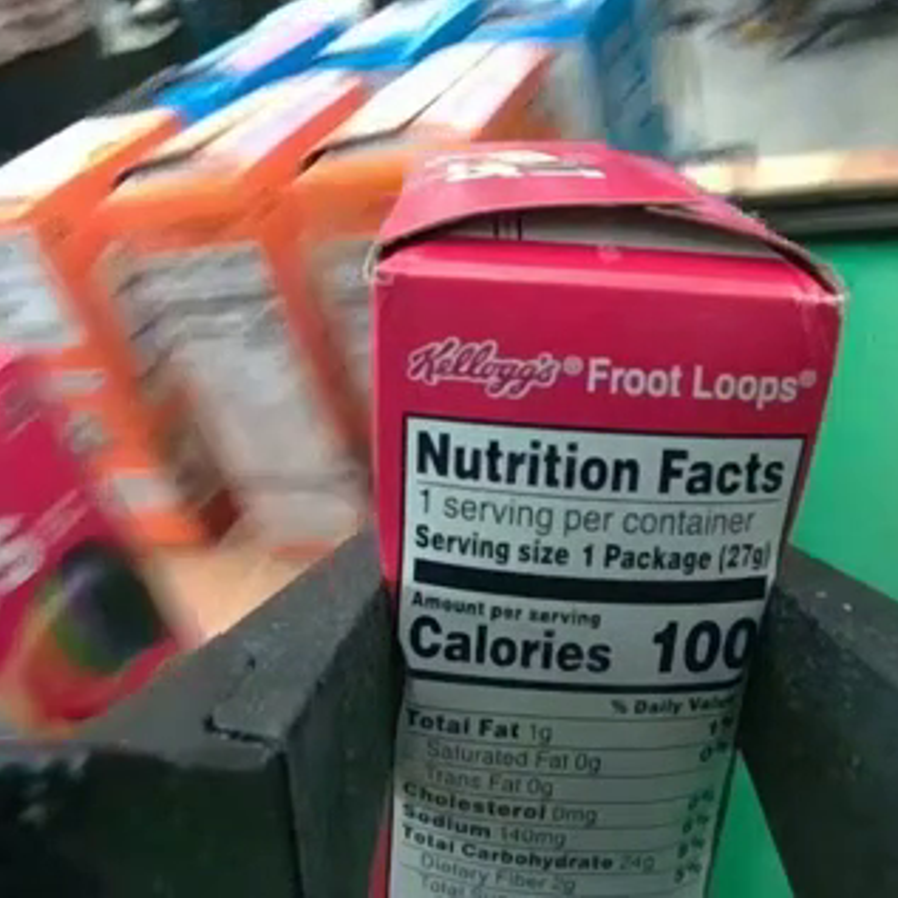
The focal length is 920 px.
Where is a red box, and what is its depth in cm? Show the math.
Location: (613, 327)
Edges: (381, 521), (791, 521)
Apparent size = 791 − 381 = 410 px
Actual size ≈ 3.8 cm
Distance = focal length × actual size ÷ apparent size = 920 × 3.8 ÷ 410 = 8.5 cm
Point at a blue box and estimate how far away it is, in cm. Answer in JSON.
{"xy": [429, 21], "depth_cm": 30.4}
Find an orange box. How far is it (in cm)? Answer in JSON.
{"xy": [12, 236], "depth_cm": 23.9}
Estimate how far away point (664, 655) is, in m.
0.09
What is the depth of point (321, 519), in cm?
27.2
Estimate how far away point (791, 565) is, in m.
0.09
